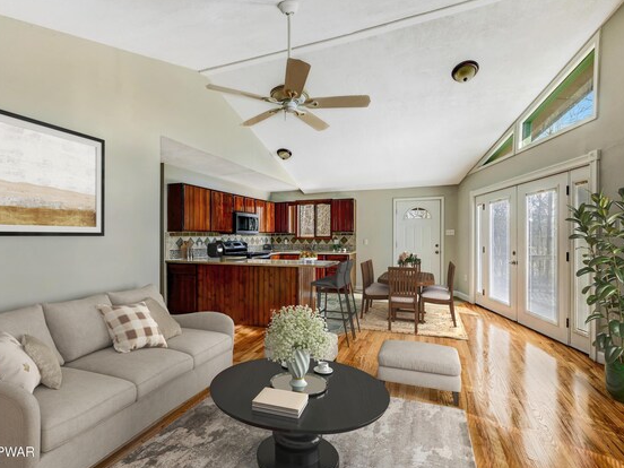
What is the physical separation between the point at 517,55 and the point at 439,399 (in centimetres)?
361

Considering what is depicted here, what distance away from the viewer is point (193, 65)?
3.69 m

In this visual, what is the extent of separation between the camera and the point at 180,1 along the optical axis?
2321mm

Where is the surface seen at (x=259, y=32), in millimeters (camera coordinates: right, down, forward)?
(-460, -1768, 2899)

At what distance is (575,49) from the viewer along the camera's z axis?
361 cm

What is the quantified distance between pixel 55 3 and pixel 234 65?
5.66 ft

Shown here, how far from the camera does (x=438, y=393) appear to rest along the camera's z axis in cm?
280

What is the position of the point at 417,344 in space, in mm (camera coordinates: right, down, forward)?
(929, 967, 2907)

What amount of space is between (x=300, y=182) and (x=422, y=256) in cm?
318

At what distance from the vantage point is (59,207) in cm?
259

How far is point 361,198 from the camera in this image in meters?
7.77

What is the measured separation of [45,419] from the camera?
1.56 metres

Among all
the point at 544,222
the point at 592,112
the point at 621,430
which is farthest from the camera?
the point at 544,222

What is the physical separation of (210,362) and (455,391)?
1978mm

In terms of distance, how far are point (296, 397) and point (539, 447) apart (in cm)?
164

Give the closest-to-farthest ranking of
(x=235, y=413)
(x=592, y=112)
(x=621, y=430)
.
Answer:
(x=235, y=413) → (x=621, y=430) → (x=592, y=112)

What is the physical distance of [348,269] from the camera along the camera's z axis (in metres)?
4.48

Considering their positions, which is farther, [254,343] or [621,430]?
[254,343]

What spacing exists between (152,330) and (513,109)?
16.9ft

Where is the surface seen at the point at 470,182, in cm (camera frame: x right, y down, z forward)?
(309, -100, 644)

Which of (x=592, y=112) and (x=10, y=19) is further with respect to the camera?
(x=592, y=112)

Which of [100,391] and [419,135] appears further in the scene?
[419,135]

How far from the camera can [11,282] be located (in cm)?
231
